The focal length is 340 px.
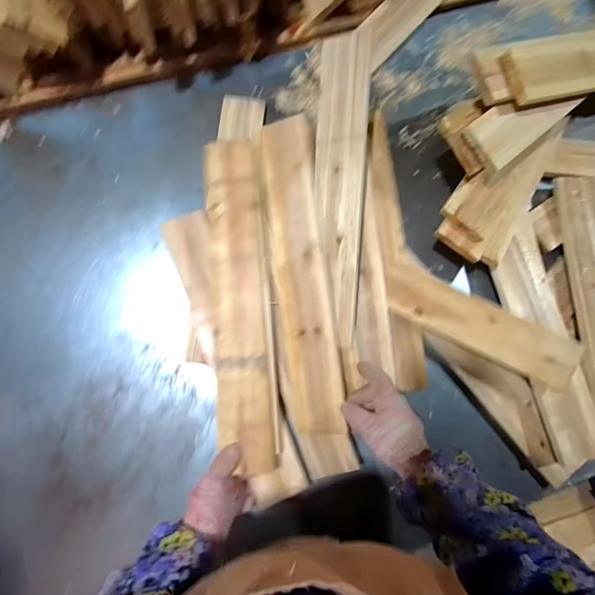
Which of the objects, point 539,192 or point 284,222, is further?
point 539,192

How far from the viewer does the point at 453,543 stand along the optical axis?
1.235 ft

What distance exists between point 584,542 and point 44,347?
139.6cm

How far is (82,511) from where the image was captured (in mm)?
522

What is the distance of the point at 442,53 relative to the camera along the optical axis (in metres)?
0.699

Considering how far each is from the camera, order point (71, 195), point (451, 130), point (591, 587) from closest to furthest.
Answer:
point (591, 587) → point (451, 130) → point (71, 195)

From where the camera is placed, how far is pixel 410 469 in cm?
42.3

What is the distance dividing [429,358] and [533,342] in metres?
0.156

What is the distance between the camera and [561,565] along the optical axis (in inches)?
13.17

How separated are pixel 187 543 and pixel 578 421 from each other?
1.957ft

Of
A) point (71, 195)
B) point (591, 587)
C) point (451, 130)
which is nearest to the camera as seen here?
point (591, 587)

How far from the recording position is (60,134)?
2.015ft

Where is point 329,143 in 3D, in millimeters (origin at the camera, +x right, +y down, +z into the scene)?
(50, -244, 539)

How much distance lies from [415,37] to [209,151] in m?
0.497

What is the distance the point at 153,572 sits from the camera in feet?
1.245

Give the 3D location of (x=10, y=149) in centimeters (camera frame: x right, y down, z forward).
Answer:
(-51.0, -26.3, 60.7)

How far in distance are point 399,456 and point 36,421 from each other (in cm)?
55.0

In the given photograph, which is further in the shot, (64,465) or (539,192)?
(539,192)

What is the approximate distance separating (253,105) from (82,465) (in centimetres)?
68.0

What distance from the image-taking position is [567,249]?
2.035 ft

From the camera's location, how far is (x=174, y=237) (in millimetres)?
571

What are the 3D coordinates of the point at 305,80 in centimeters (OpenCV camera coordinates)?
(1.5, -42.1, 66.0)

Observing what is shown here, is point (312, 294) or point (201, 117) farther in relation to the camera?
point (201, 117)
